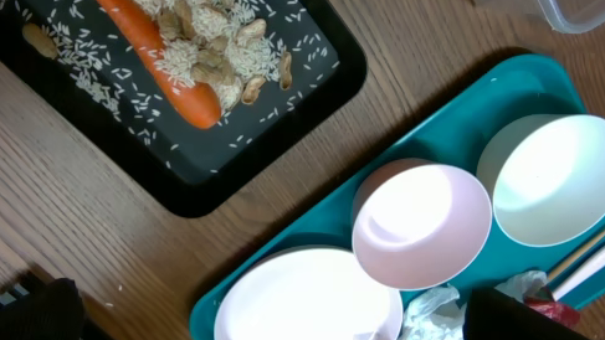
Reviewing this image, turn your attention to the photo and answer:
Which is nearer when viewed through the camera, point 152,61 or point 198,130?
point 152,61

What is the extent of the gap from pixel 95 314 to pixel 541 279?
0.452 meters

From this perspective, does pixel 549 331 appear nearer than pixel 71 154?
Yes

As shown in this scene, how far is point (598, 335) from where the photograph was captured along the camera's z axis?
0.516 metres

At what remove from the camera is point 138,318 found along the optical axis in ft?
1.274

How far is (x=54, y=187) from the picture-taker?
0.321m

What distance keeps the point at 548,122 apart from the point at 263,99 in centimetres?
22.2

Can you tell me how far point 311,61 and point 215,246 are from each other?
7.35 inches

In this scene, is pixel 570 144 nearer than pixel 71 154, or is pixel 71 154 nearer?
pixel 71 154

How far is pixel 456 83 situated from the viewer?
1.145 ft

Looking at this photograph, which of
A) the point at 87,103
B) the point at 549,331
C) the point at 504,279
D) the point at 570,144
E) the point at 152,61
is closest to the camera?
the point at 549,331

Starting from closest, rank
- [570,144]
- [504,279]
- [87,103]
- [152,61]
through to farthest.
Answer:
1. [152,61]
2. [87,103]
3. [570,144]
4. [504,279]

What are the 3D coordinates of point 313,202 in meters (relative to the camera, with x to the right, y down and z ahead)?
(0.009, 0.030, 0.371)

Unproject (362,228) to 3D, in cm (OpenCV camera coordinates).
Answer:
(5.3, 5.3, 36.9)

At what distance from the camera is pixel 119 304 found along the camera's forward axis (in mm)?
378

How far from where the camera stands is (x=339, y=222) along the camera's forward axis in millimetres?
380

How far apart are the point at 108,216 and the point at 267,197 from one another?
0.457 ft

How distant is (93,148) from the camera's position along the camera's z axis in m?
0.314

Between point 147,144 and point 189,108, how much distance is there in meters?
0.058

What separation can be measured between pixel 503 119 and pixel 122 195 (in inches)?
13.28

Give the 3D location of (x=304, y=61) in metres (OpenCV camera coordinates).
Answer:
(0.001, -0.085, 0.314)

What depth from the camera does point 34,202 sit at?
322mm

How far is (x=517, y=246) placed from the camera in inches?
16.96
